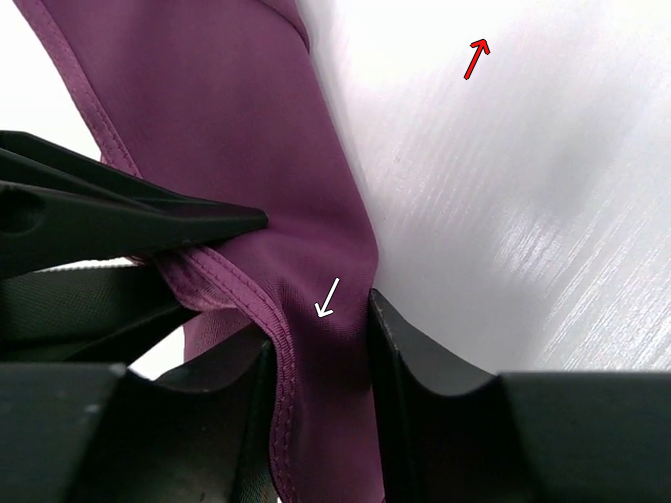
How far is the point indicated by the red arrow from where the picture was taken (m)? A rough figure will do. 0.13 meters
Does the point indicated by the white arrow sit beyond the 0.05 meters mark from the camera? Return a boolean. true
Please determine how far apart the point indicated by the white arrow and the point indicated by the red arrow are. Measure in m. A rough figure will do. 0.10 meters
